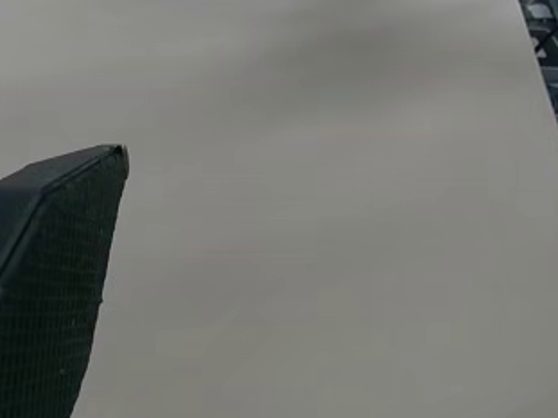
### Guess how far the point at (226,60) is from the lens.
29.8 cm

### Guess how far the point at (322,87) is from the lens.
28.7 cm

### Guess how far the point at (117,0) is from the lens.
33.4 cm

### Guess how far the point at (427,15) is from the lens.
34.1 cm

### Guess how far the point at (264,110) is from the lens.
27.2 cm

